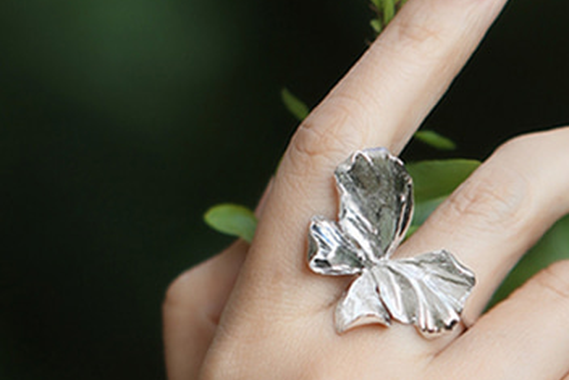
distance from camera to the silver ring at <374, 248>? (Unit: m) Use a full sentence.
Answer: The range from the camera to the silver ring at <374, 248> is 0.259 m.
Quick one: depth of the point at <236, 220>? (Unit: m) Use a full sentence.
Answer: Looking through the camera, the point at <236, 220> is about 0.285 m away.
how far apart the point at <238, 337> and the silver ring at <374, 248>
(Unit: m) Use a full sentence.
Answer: The distance from the point at <238, 337> to the silver ring at <374, 248> is 0.033 m.
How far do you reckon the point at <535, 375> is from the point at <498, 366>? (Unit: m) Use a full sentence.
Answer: The real-world distance between the point at <535, 375> and the point at <498, 366> is approximately 0.008 m.
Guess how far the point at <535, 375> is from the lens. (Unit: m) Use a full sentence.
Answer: The range from the camera to the point at <535, 375> is 0.266 m.
